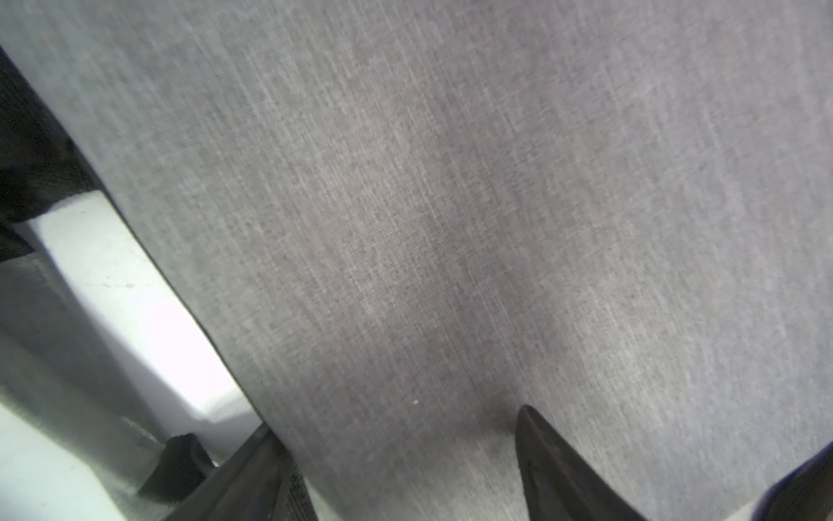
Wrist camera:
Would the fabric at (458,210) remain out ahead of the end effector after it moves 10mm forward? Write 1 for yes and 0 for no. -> 1
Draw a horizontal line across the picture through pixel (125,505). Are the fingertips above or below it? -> above
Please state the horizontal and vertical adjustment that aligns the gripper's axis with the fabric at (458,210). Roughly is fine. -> right: 14mm, up: 60mm
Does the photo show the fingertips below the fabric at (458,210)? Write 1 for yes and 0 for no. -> 1
